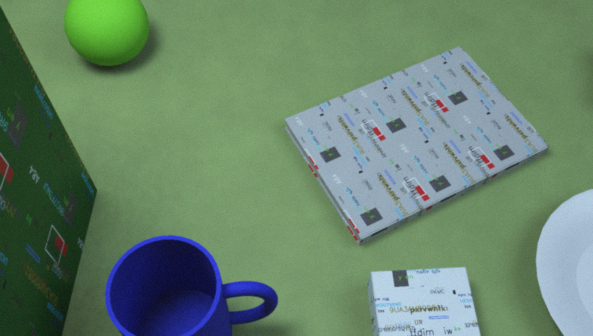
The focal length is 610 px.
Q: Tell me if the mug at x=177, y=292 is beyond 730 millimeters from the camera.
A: no
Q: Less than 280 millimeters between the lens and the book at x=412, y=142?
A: no
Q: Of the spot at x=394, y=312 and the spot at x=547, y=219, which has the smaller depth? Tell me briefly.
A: The closer one is the spot at x=394, y=312.
